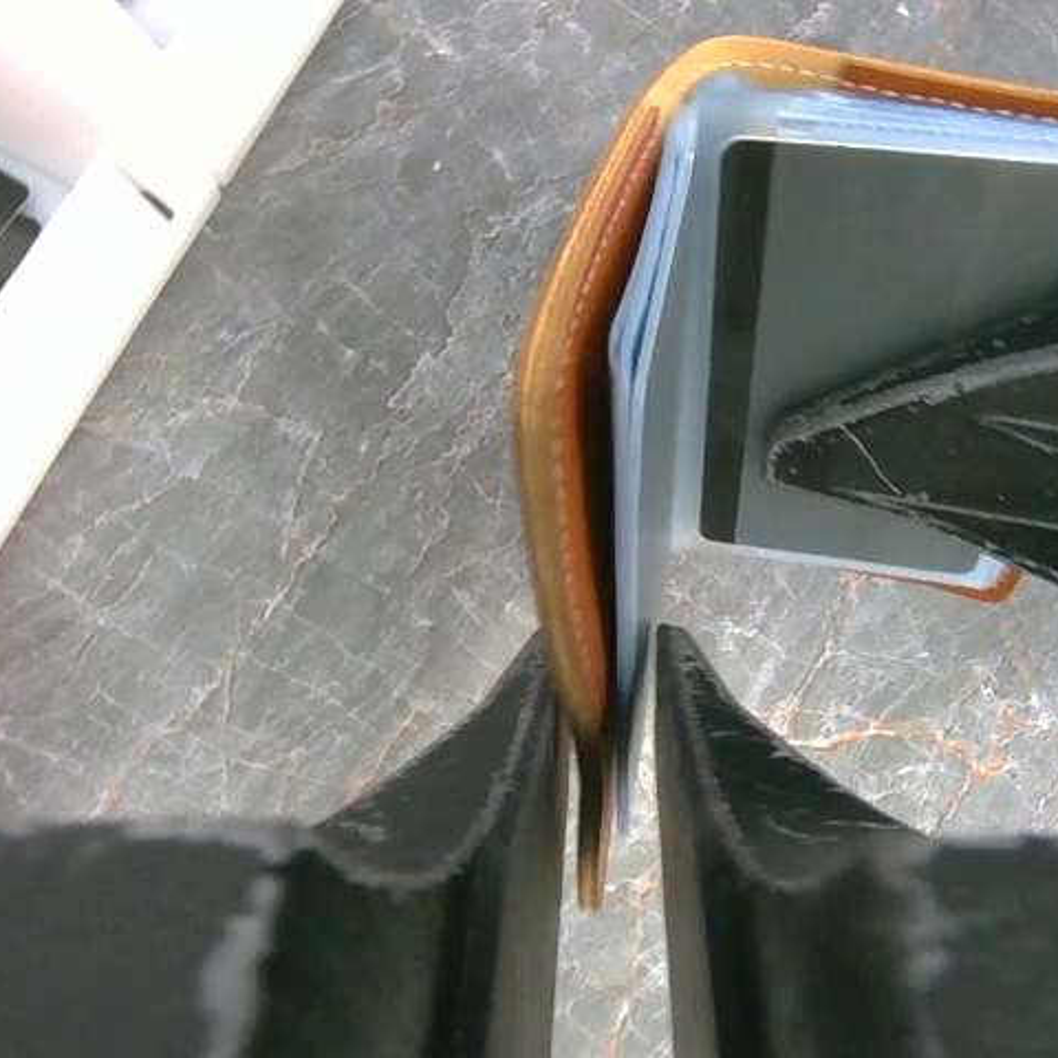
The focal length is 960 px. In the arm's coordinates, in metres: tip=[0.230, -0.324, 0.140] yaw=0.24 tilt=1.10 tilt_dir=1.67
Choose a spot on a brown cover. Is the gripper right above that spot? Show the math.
Brown cover: pixel (565, 479)
Where the gripper would land: (494, 684)
Gap right in the picture: about -0.018 m (measured in the arm's xy plane; from this camera angle, the point appears right of the landing spot)
Gap up in the picture: about 0.015 m
Picture right, in the arm's axes = (cos(yaw), sin(yaw)) = (cos(0.24), sin(0.24)) = (0.971, 0.238)
Picture up, in the arm's axes = (-sin(yaw), cos(yaw)) = (-0.238, 0.971)
Move = gap right * picture right + gap up * picture up = -0.018 * (0.971, 0.238) + 0.015 * (-0.238, 0.971) = (-0.021, 0.010) m
Target = tip + move = (0.230, -0.324) + (-0.021, 0.010) = (0.209, -0.314) m
Length of the move = sqrt((-0.021)^2 + 0.010^2) = 0.023 m
Lined up (within 0.02 m)? 0.023 >= 0.02, so no
